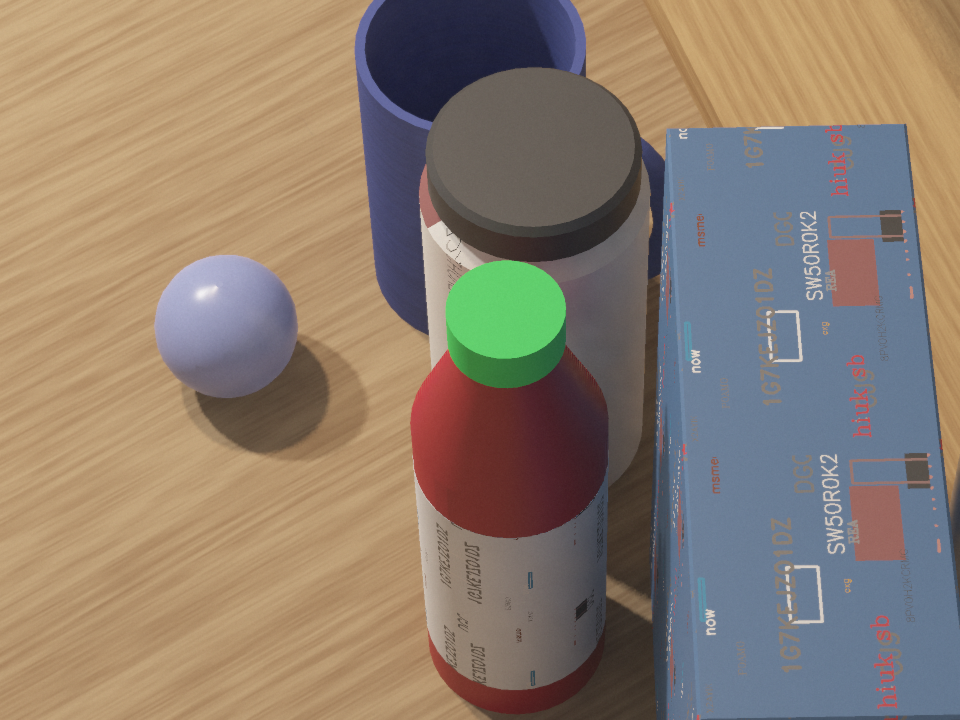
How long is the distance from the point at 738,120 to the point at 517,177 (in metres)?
0.19

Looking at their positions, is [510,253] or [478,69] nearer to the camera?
[510,253]

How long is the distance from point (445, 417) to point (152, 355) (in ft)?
0.66

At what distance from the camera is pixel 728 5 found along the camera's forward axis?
98.6 cm

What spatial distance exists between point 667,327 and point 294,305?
8.09 inches

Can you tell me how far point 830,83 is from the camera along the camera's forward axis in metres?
0.97

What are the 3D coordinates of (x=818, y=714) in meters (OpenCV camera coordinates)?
(0.072, 0.075, 0.624)

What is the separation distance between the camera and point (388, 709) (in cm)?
85.7

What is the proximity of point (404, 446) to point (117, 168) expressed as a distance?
0.482ft

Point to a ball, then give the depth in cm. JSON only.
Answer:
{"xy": [226, 326], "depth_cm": 88.7}

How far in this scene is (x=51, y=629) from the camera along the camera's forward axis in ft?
2.87

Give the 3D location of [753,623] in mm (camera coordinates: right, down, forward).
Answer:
(59, 57, 637)

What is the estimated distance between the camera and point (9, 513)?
0.90 metres

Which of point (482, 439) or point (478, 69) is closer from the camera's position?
point (482, 439)

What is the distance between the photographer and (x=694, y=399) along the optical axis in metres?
0.67

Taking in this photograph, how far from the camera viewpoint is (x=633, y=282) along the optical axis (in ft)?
2.68

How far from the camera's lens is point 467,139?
0.80 m

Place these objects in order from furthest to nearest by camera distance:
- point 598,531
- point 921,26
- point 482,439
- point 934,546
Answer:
1. point 921,26
2. point 598,531
3. point 482,439
4. point 934,546
